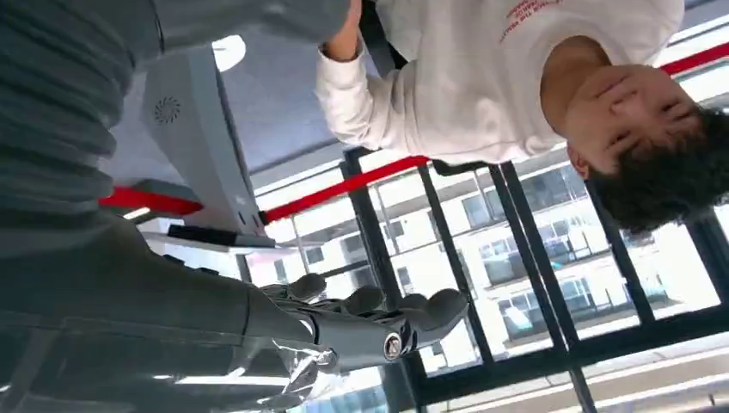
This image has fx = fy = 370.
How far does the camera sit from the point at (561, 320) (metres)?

2.951

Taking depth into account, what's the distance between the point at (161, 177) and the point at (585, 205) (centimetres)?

344.9

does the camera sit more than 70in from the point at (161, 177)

Yes

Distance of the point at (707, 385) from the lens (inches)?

109.9

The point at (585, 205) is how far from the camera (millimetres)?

3070

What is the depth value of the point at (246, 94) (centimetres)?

218.1

